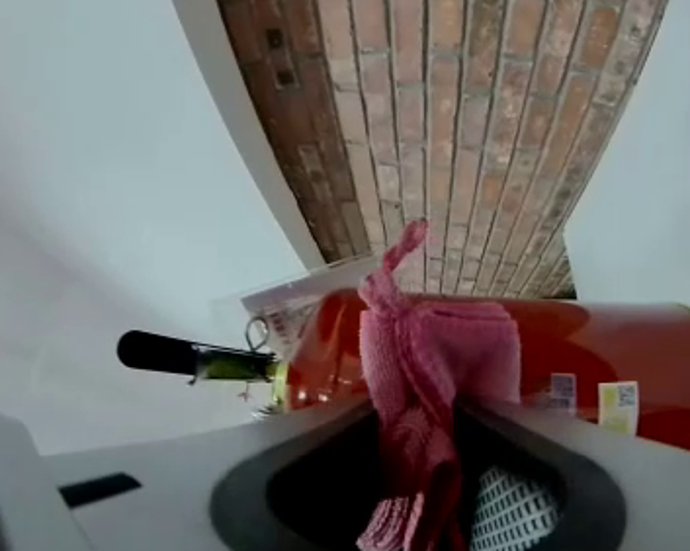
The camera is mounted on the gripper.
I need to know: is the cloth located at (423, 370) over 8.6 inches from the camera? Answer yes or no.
no
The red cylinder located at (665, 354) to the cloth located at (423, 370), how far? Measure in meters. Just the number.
0.136
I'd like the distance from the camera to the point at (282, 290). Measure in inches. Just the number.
8.0
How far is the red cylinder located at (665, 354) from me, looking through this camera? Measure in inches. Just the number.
3.7
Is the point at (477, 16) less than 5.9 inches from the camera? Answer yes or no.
no
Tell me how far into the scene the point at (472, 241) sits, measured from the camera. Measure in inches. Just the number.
30.1
